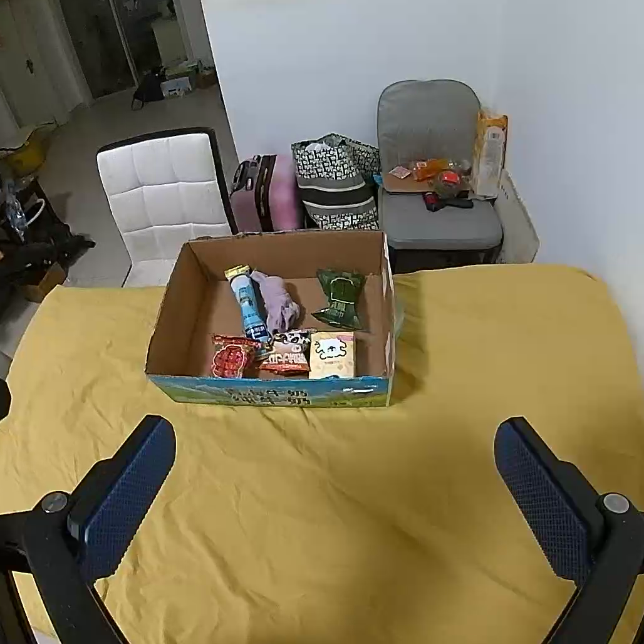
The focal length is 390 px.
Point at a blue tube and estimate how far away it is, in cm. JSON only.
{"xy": [249, 304], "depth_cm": 60.6}
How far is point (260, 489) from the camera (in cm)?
46.0
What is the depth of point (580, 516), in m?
0.060
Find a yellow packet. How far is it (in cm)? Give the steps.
Pixel: (334, 357)
Edges: (309, 355), (355, 355)
Size in the image = 355 - 309 = 46 px
Actual size ≈ 6.2 cm
Depth = focal length × actual size / size in the image = 390 × 6.2 / 46 = 52.6 cm
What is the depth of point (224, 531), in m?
0.427
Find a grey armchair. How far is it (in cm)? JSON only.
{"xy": [428, 121], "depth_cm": 117.8}
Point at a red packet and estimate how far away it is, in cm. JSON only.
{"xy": [232, 357], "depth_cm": 55.1}
